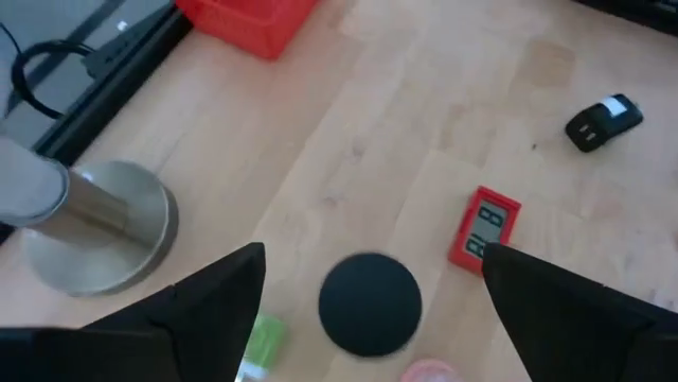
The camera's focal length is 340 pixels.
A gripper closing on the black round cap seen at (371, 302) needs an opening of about 0.045 metres.
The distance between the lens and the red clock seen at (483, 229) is 0.251 metres.
